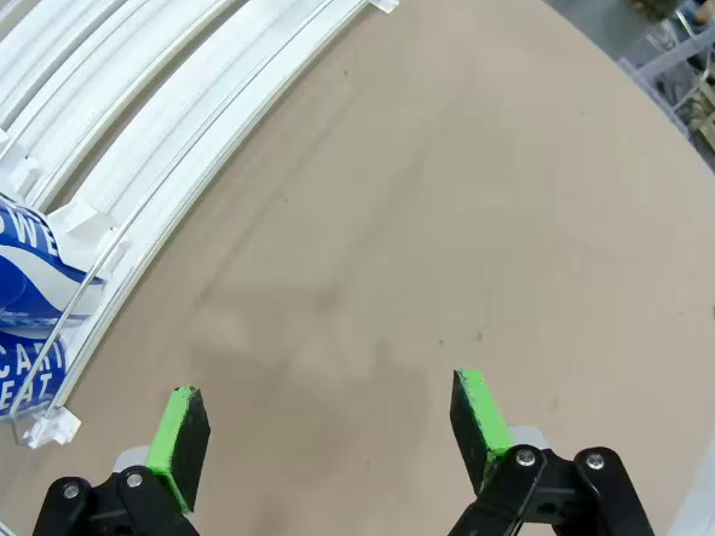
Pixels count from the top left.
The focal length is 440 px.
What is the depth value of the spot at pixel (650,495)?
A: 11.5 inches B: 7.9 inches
A: 11.5 inches
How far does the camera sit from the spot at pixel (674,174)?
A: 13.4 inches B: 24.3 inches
A: 13.4 inches
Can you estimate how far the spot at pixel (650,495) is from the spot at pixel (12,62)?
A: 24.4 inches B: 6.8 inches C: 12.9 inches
A: 24.4 inches
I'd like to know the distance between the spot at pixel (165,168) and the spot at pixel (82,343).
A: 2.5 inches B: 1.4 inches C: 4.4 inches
C: 4.4 inches
